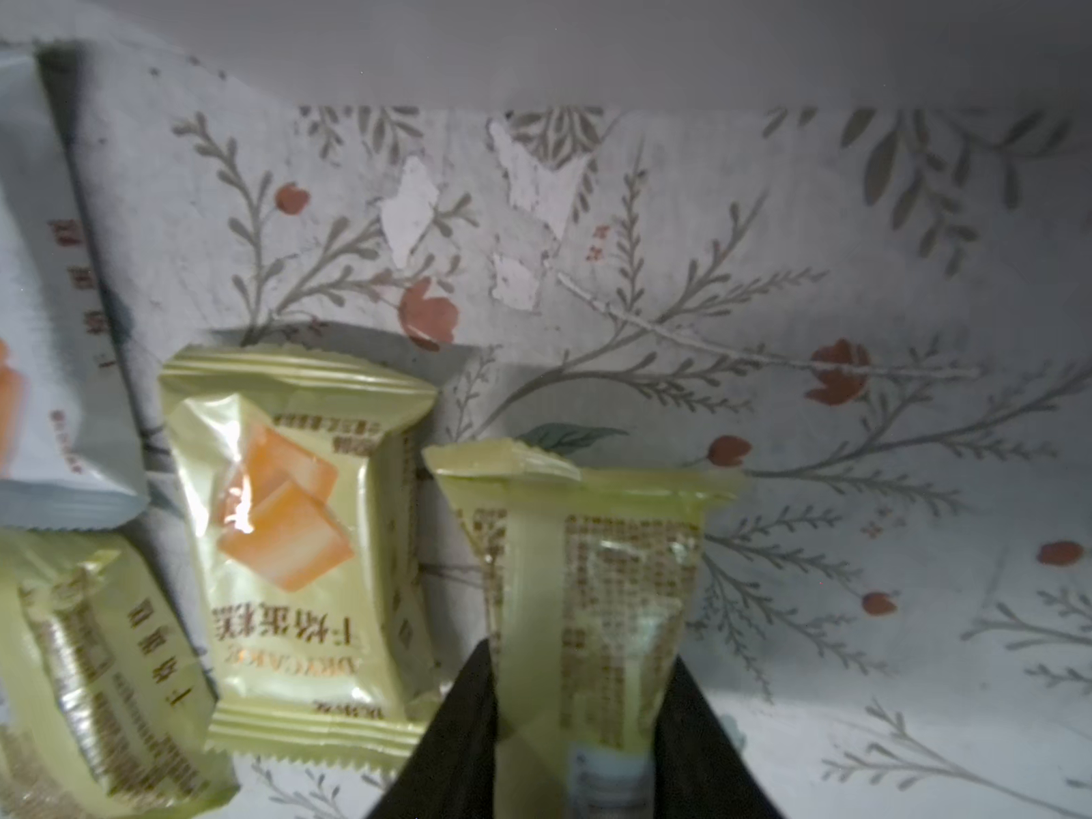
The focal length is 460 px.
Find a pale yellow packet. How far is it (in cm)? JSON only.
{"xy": [287, 422], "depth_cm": 8.0}
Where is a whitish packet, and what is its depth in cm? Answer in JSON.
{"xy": [41, 439], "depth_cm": 8.9}
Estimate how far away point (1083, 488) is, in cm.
9.3
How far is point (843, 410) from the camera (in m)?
0.09
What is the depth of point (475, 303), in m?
0.09
